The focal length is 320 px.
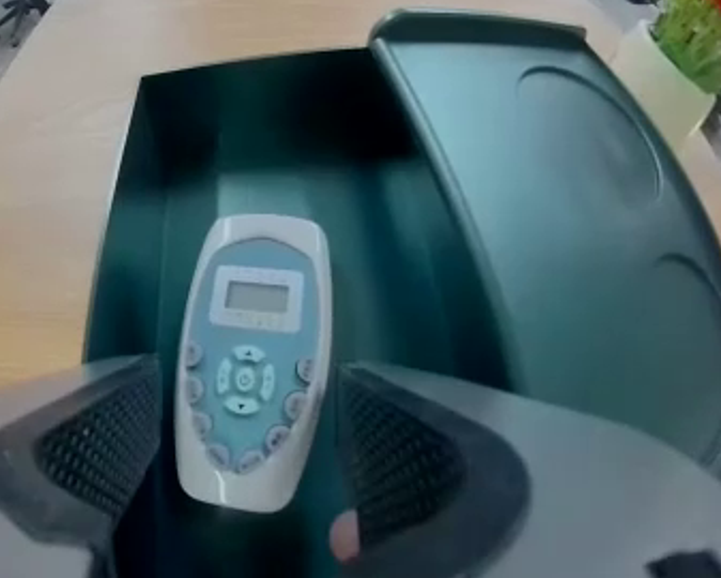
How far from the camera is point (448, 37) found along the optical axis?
130 mm

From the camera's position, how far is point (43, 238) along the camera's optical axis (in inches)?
4.92

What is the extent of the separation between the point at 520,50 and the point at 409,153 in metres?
0.092

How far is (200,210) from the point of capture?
0.153 metres

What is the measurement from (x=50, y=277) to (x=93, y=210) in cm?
4.6

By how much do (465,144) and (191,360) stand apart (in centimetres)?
13.0

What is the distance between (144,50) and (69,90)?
74mm

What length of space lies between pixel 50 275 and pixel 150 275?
0.068 meters

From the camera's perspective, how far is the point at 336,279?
0.527ft

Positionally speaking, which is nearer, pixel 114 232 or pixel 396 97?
pixel 114 232

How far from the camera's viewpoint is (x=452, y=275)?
125 mm

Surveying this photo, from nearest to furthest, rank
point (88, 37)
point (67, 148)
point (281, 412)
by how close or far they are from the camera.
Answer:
point (281, 412), point (67, 148), point (88, 37)

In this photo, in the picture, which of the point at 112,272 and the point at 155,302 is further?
the point at 155,302

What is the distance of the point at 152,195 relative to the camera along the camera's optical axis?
0.428ft

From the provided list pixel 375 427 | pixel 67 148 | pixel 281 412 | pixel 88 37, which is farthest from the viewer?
pixel 88 37

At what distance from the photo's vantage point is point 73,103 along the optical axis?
148 millimetres

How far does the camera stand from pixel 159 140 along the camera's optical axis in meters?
0.136

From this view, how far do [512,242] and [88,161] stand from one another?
228 mm

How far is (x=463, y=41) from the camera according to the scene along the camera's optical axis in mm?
133

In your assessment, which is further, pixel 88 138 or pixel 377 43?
pixel 88 138

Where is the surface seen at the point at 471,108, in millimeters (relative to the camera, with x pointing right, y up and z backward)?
(49, 69, -121)

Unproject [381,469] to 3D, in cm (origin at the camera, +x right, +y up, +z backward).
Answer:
(0.7, -4.6, -8.5)

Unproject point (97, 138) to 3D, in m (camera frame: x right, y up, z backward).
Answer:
(-0.169, 0.094, -0.147)
